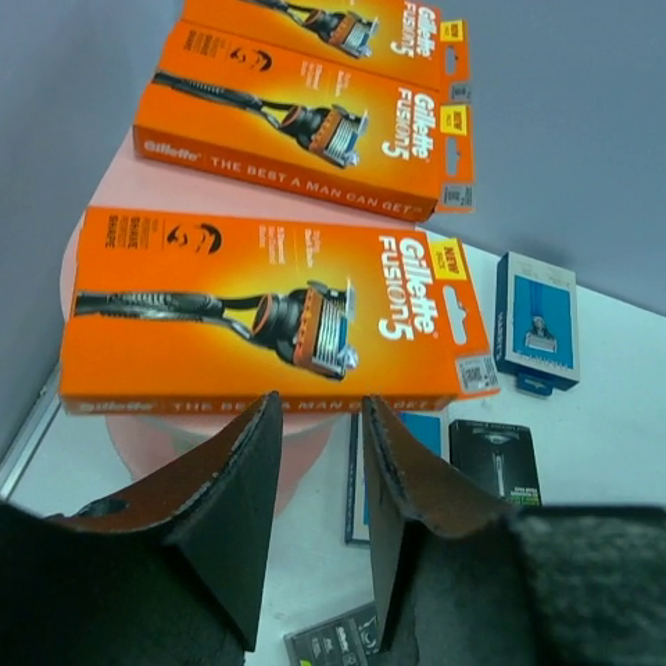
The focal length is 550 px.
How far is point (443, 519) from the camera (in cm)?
6.8
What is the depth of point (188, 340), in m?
0.235
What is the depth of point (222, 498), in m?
0.078
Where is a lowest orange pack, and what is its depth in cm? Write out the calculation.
Position in the image: (201, 312)
Edge pixels: (71, 310), (478, 315)
Apparent size = √((478 − 71)² + (315 − 310)²) = 407 px
Physical size ≈ 19.2 cm
Distance = focal length × physical size ÷ apparent size = 550 × 19.2 ÷ 407 = 25.9 cm
